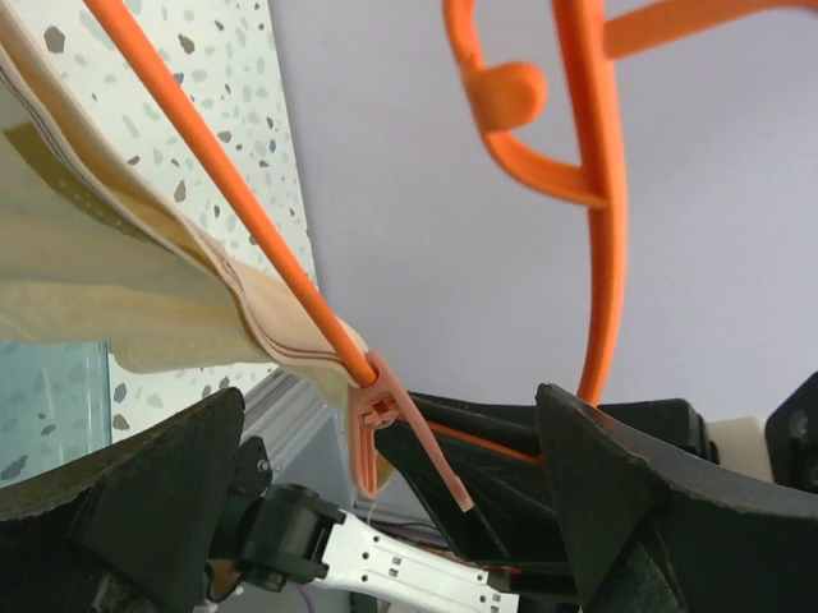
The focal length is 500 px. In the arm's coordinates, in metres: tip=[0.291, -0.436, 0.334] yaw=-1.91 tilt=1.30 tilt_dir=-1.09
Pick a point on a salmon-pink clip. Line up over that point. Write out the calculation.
Salmon-pink clip: pixel (378, 402)
Spot straight below the gripper: left of the image
Error right in the image ~ 0.037 m
Error up in the image ~ -0.015 m
Image right, in the arm's axes = (cos(yaw), sin(yaw)) = (cos(-1.91), sin(-1.91)) = (-0.333, -0.943)
Image up, in the arm's axes = (-sin(yaw), cos(yaw)) = (0.943, -0.333)
Move = error right * image right + error up * image up = 0.037 * (-0.333, -0.943) + (-0.015) * (0.943, -0.333) = (-0.026, -0.030) m
New position = tip + move = (0.291, -0.436) + (-0.026, -0.030) = (0.265, -0.466) m
Length of the move = sqrt((-0.026)**2 + (-0.030)**2) = 0.040 m
Already lined up (within 0.02 m)? 0.040 >= 0.02, so no
